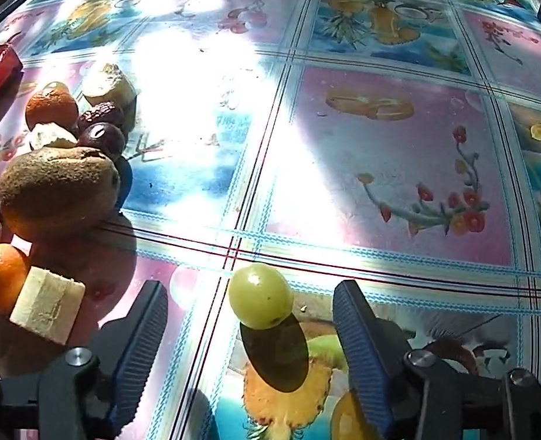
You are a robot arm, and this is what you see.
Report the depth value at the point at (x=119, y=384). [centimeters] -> 7.1 centimeters
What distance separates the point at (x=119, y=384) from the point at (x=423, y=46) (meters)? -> 0.285 meters
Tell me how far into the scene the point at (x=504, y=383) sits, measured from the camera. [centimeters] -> 6.7 centimeters
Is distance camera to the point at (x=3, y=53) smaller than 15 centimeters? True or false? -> False
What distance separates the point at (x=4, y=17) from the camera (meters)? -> 0.367 meters
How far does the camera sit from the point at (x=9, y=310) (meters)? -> 0.126 meters
